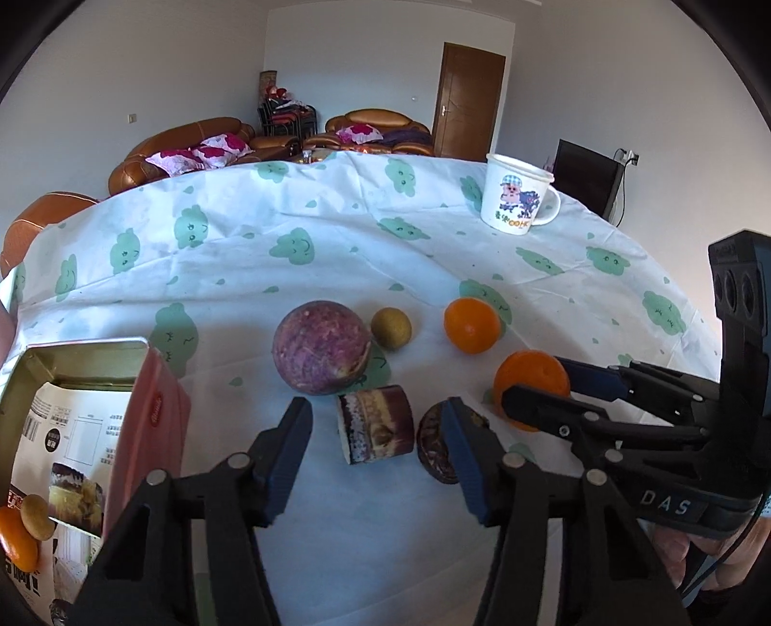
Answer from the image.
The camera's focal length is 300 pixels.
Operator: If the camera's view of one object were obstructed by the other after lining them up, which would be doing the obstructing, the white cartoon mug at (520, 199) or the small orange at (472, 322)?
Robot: the small orange
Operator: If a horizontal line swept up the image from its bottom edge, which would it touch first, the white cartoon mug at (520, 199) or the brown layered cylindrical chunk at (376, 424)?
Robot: the brown layered cylindrical chunk
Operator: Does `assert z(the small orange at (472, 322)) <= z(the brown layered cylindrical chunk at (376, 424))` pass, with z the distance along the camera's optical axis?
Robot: no
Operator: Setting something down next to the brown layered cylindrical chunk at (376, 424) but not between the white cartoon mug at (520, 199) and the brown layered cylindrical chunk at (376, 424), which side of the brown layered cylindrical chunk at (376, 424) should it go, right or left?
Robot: left
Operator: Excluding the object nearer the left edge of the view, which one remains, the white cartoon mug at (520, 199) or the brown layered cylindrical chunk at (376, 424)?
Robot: the white cartoon mug
